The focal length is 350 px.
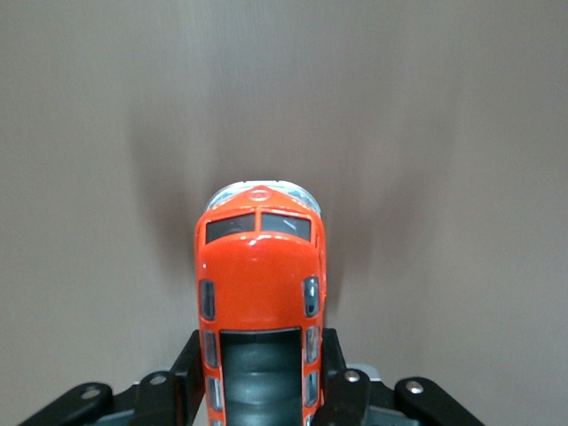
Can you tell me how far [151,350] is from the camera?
0.555ft

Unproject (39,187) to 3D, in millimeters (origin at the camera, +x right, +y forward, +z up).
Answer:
(-108, 149, 13)

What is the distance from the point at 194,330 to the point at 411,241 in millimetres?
110

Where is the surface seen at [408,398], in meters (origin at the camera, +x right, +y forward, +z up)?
(0.036, 0.101, -0.054)

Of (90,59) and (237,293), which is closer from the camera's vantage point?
(237,293)

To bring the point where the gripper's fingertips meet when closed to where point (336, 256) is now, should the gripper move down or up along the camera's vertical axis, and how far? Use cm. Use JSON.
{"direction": "up", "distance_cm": 4.4}

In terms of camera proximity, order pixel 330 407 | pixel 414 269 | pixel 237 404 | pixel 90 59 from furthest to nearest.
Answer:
pixel 414 269, pixel 90 59, pixel 237 404, pixel 330 407

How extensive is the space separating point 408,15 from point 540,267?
5.39 inches

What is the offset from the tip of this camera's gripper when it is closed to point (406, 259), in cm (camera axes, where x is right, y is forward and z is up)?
(6.8, 0.2, 4.2)

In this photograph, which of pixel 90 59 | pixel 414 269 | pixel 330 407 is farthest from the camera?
pixel 414 269

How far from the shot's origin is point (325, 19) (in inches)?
5.54

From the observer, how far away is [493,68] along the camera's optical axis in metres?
0.15

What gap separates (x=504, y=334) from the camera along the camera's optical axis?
179 millimetres

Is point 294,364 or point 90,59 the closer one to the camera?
point 294,364

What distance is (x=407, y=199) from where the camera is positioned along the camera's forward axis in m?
0.16

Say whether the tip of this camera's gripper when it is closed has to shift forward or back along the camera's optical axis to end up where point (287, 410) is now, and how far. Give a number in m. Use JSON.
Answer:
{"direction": "back", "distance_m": 0.048}

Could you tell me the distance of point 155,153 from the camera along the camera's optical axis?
0.15 meters

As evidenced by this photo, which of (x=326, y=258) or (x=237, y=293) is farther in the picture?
(x=326, y=258)

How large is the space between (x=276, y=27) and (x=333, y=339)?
0.13 m

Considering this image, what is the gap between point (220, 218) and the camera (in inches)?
4.55

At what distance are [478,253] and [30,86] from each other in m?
0.21

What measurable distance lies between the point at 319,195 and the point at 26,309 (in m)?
0.15

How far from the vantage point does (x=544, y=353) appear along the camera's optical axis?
18.3cm

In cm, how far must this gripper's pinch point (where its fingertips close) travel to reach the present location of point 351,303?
4.7

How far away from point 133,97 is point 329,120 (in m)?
0.08

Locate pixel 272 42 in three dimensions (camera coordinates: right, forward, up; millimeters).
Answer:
(-6, 141, 72)

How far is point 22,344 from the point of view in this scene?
0.541ft
